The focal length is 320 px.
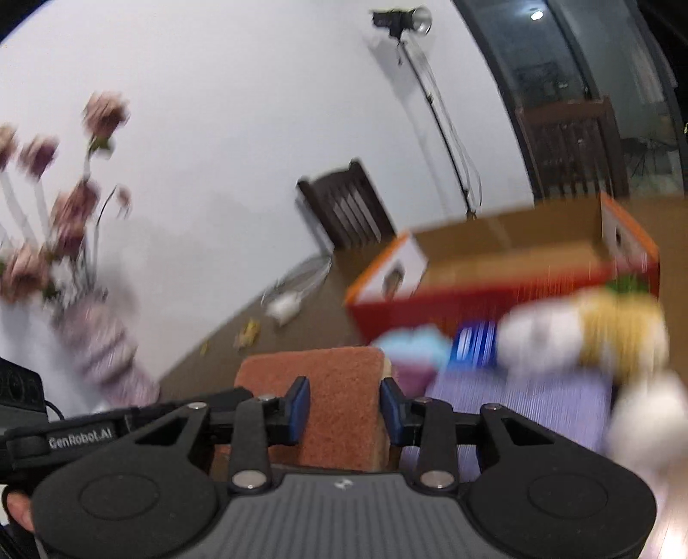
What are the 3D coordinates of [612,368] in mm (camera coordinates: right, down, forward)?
(175, 38, 152)

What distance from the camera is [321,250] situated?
104.5 centimetres

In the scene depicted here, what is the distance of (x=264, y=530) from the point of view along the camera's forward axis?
1.64 inches

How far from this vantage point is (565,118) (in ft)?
2.594

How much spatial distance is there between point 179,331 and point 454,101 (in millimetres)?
1802

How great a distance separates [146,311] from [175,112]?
20.58 inches

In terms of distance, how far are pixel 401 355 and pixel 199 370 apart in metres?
0.426

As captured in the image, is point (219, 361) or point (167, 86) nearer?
point (219, 361)

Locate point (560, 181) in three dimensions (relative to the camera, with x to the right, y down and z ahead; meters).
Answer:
(0.853, -0.512, 0.979)

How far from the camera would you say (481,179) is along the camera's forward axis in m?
1.666

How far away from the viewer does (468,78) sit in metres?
1.364

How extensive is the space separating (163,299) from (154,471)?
68.5 cm

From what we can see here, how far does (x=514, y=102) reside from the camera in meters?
1.370

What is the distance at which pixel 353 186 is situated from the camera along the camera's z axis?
1137mm

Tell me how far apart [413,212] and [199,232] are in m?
1.184

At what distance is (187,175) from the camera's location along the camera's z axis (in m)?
0.676

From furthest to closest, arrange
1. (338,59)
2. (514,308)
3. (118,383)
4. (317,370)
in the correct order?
(338,59) → (118,383) → (514,308) → (317,370)

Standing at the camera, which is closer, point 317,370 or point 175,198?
point 317,370

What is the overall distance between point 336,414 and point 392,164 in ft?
5.152

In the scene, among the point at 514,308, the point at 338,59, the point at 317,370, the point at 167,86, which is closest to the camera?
the point at 317,370

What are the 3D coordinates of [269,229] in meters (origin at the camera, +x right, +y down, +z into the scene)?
(-0.217, -0.232, 0.880)

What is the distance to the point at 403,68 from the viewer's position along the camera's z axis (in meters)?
1.489

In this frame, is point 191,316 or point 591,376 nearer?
point 591,376
